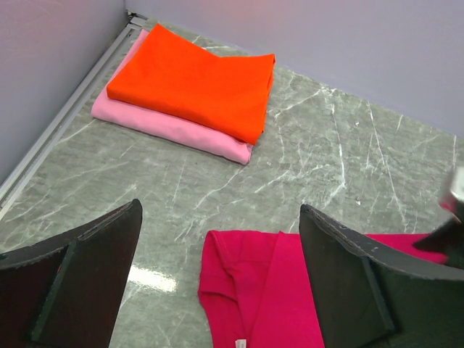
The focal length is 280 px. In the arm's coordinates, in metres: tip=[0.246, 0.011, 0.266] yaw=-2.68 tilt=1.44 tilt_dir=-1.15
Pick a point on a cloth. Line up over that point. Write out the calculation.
Cloth: at (172, 76)
Going straight down, the gripper lands at: (172, 291)
Offset right in the image ≈ -0.044 m
Offset up in the image ≈ 0.336 m
Image right, in the arm's axes = (cos(yaw), sin(yaw)) = (cos(-2.68), sin(-2.68)) = (-0.895, -0.445)
Image up, in the arm's axes = (-sin(yaw), cos(yaw)) = (0.445, -0.895)
Move = offset right × image right + offset up × image up = -0.044 × (-0.895, -0.445) + 0.336 × (0.445, -0.895) = (0.189, -0.281) m
Goal = tip + move = (0.246, 0.011) + (0.189, -0.281) = (0.435, -0.270) m
Distance to move = √(0.189² + (-0.281)²) = 0.339 m
Lined up to begin with (within 0.02 m)? 0.339 ≥ 0.02, so no
